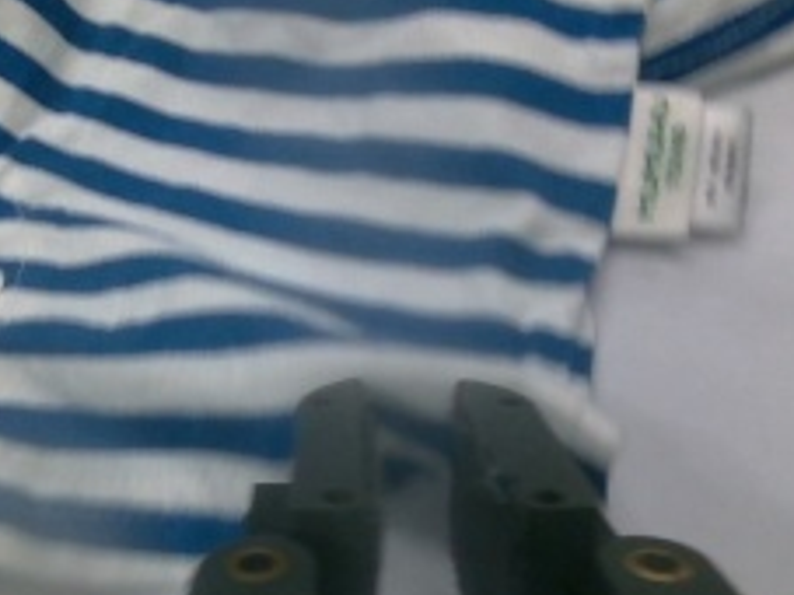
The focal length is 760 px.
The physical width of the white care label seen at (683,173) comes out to 1.0in.
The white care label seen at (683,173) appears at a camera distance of 6.3in.
